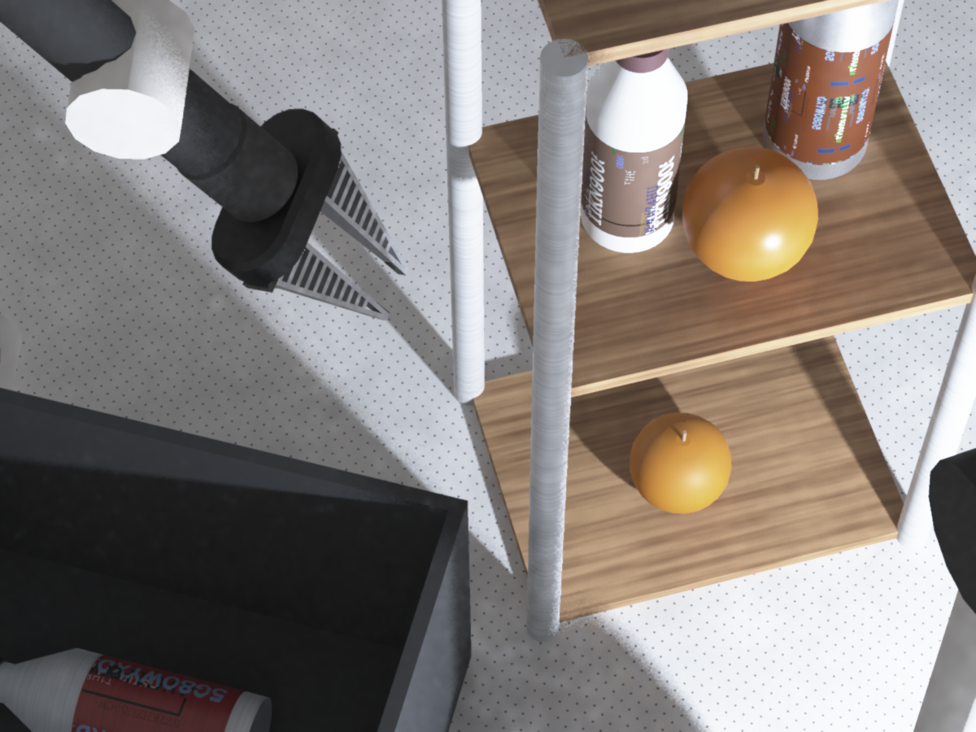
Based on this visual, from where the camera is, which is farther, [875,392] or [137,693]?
[875,392]

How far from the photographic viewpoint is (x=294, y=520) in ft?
4.780

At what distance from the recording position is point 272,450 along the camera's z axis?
5.456ft

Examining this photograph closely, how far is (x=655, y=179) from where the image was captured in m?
1.320

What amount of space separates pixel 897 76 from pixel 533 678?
1.918 ft

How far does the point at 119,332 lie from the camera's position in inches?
67.51

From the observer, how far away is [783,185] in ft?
4.322

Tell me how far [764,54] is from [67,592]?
0.686 meters

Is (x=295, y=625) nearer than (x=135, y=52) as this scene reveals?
No

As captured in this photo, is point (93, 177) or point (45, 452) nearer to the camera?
point (45, 452)

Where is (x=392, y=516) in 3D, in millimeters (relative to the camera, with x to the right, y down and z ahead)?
(-57, 90, 1415)

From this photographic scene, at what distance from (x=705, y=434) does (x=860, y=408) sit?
0.143m

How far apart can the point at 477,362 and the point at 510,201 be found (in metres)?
0.257

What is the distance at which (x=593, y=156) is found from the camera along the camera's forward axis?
1.318 m

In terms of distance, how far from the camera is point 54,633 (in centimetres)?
158.6

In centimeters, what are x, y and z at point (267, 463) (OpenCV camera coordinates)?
(-13.1, 5.8, 140.6)

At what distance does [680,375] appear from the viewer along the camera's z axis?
168.2cm
